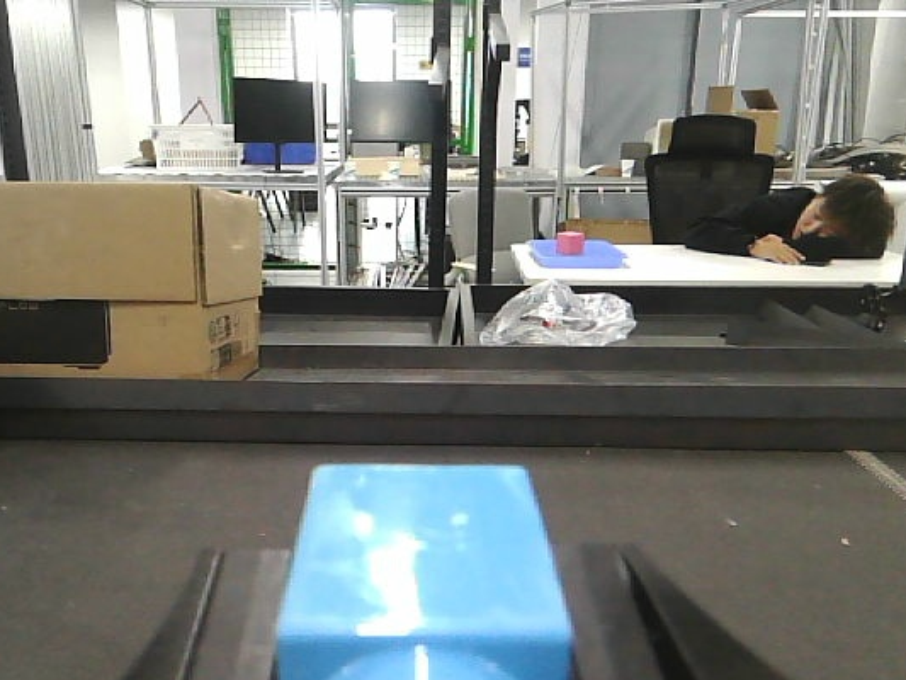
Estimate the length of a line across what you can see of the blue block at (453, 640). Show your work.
Physical span ≈ 2.8 cm
Edges: (277, 640), (573, 640)
Span in pixels = 573 − 277 = 296 px
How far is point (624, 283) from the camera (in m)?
1.99
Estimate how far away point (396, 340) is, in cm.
164.2
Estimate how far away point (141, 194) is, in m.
0.92
